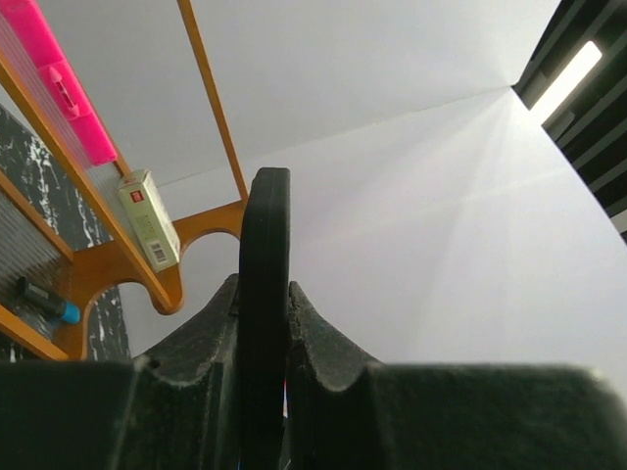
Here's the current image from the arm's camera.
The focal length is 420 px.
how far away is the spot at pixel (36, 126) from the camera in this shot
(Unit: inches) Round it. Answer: roughly 12 in
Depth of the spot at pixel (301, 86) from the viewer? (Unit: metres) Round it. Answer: roughly 0.78 m
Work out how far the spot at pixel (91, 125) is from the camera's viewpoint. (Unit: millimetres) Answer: roughly 374 mm
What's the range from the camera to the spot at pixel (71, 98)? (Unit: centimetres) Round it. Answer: roughly 35 cm
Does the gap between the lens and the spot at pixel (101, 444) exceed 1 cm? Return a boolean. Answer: true
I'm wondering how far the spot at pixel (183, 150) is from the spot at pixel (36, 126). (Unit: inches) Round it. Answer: roughly 21 in
